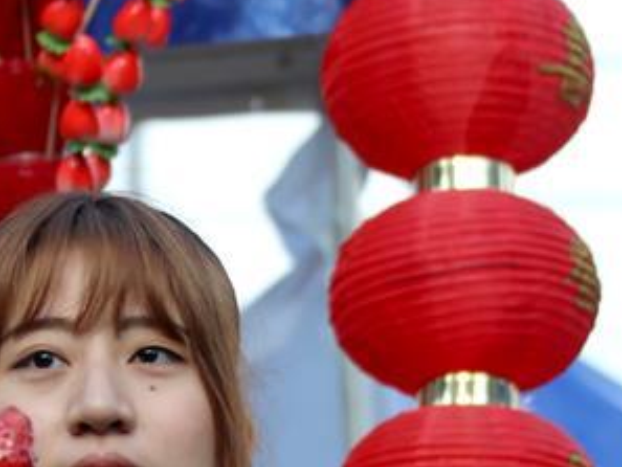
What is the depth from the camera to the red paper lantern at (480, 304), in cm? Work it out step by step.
Edges: (328, 291), (600, 291)
Physical size parallel to the image plane ~ 34.6 cm
Size in pixels = 600 - 328 = 272 px
Focal length ~ 2600 px
Distance from the camera = focal length * physical size / size in pixels = 2600 * 34.6 / 272 = 330.7 cm
